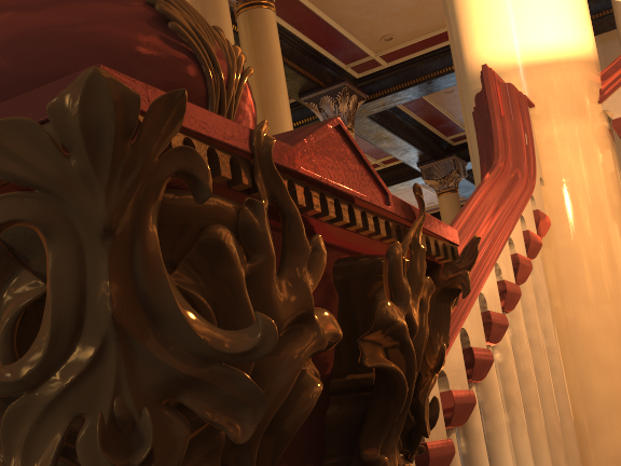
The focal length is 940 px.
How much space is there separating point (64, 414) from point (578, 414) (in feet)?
5.98

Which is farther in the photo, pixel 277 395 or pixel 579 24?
pixel 579 24

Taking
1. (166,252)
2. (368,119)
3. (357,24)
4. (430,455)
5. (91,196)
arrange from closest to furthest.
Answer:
(91,196)
(166,252)
(430,455)
(357,24)
(368,119)

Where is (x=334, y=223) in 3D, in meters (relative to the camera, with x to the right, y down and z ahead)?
(0.02, -0.01, 0.62)

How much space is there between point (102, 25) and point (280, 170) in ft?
0.54

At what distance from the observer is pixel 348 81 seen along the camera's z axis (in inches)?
467

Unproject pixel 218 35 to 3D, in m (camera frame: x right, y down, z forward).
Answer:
(-0.07, -0.14, 0.70)

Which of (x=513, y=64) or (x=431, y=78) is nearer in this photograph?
(x=513, y=64)

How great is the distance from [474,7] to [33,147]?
2083 mm

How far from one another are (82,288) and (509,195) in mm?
1576

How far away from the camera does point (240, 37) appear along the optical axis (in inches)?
339

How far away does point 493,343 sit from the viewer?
62.2 inches

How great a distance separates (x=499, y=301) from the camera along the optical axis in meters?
1.63

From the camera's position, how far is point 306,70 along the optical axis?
11.6 metres

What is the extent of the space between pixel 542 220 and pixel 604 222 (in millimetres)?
199

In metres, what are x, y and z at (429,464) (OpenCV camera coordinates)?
(0.15, 0.29, 1.15)

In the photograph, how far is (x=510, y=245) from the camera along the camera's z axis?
1815mm

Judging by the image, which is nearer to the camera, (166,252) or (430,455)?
(166,252)

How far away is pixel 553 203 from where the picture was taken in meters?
2.19

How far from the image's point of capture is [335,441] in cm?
70

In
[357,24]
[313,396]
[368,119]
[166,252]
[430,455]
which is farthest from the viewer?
[368,119]

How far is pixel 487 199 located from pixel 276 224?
4.31ft

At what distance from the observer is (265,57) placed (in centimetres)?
847
